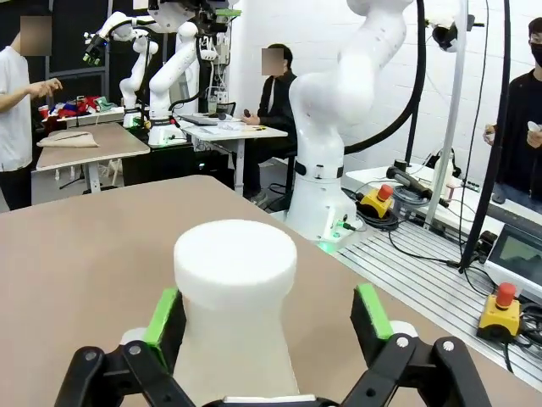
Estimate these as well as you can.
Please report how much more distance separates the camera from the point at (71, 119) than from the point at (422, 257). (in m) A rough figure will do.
2.2 meters
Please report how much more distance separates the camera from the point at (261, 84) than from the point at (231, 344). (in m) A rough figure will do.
4.1 meters
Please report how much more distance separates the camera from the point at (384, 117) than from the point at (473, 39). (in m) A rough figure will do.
0.9 meters
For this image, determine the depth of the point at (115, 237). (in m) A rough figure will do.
0.4 meters
